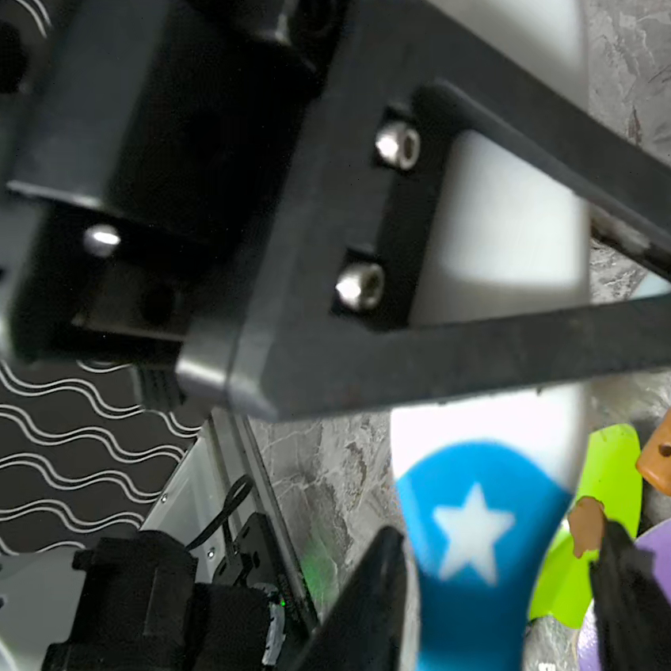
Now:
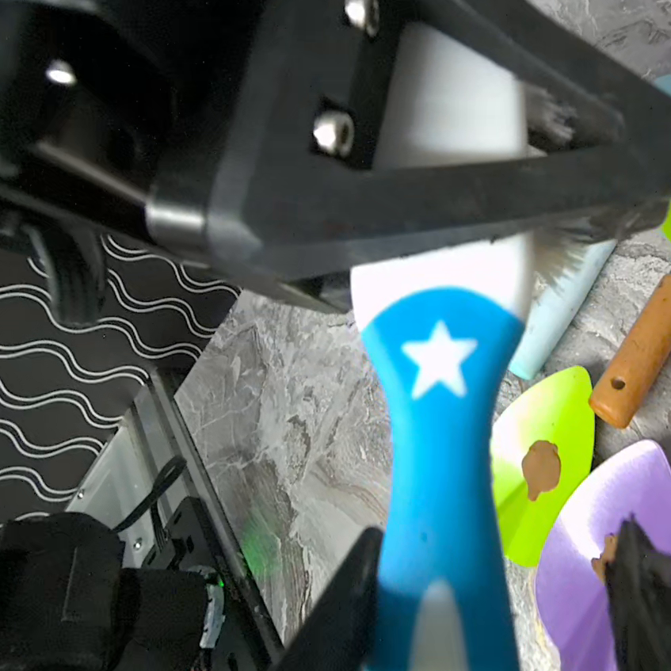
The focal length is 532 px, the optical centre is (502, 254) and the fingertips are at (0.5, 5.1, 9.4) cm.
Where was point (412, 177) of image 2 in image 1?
[441, 336]
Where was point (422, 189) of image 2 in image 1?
[452, 349]
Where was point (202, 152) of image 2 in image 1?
[228, 314]
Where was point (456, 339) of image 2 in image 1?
[492, 510]
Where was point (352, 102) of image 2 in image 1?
[381, 249]
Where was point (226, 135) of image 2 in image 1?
[250, 297]
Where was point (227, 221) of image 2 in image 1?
[247, 388]
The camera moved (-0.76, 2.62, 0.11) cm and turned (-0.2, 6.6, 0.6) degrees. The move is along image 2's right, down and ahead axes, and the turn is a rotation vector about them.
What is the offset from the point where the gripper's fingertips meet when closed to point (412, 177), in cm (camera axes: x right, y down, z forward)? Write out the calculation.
In image 1: (441, 336)
Lens distortion: small
With the camera's turn undone = (441, 336) rotated by (0.2, -6.6, -0.6) degrees = (379, 337)
Shift in y = 337 - 177 = 160 px
Pixels from centre = 337 - 254 = 83 px
Depth = (focal length * move down - pixels from centre * move ahead) / shift = (532 * 2.62 - 83 * 0.11) / 160 = (1393.84 - 9.13) / 160 = 1384.71 / 160 = 8.7 cm
Right of the camera = (x - centre x) * depth / focal length = (412 - 502) * 8.7 / 532 = -1.5 cm
Down from the camera = (y - centre y) * depth / focal length = (177 - 254) * 8.7 / 532 = -1.3 cm
From the fingertips = (right, down, depth) - fingertips = (-1.5, -1.3, 8.7) - (0.5, 5.1, 9.4) = (-2.0, -6.4, -0.7) cm
Between the fingers? no
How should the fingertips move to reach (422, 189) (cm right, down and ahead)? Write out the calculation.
In image 1: (452, 349)
Lens distortion: small
With the camera's turn undone = (452, 349) rotated by (0.2, -6.6, -0.6) degrees = (390, 350)
Shift in y = 350 - 189 = 161 px
Pixels from centre = 350 - 254 = 96 px
Depth = (focal length * move down - pixels from centre * move ahead) / shift = (532 * 2.62 - 96 * 0.11) / 161 = (1393.84 - 10.56) / 161 = 1383.28 / 161 = 8.6 cm
Right of the camera = (x - centre x) * depth / focal length = (422 - 502) * 8.6 / 532 = -1.3 cm
Down from the camera = (y - centre y) * depth / focal length = (189 - 254) * 8.6 / 532 = -1.1 cm
From the fingertips = (right, down, depth) - fingertips = (-1.3, -1.1, 8.6) - (0.5, 5.1, 9.4) = (-1.8, -6.2, -0.8) cm
Between the fingers? no
